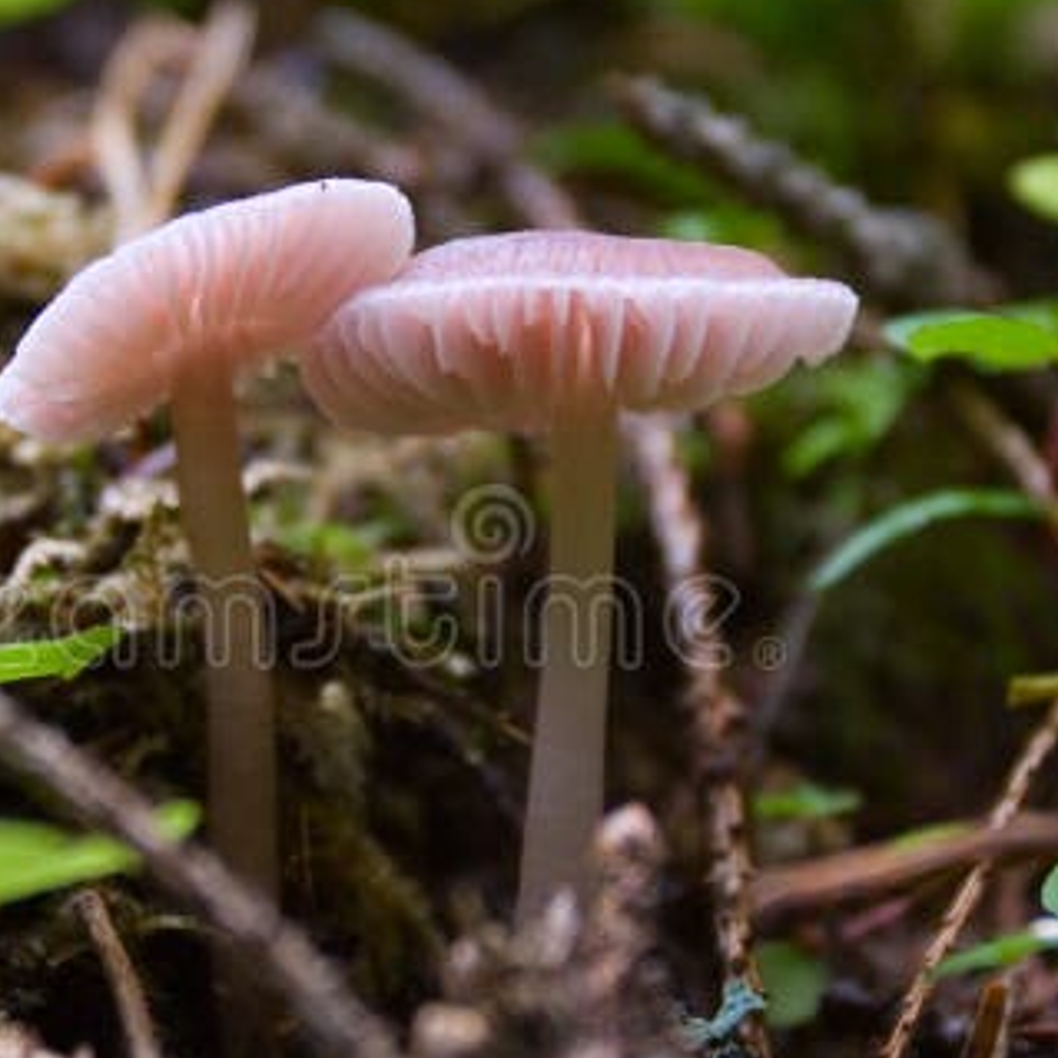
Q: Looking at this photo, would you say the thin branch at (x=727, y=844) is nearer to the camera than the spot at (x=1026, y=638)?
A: yes
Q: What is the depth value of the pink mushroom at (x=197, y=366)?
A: That's 9.5 cm.
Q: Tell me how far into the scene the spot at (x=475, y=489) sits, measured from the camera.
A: 12.0 cm or so.
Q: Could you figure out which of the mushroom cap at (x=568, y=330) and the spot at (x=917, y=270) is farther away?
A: It's the spot at (x=917, y=270).
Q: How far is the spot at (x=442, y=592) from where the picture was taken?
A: 10.9 cm, roughly.
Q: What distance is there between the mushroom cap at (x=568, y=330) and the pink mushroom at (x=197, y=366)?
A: Roughly 1.7 cm.
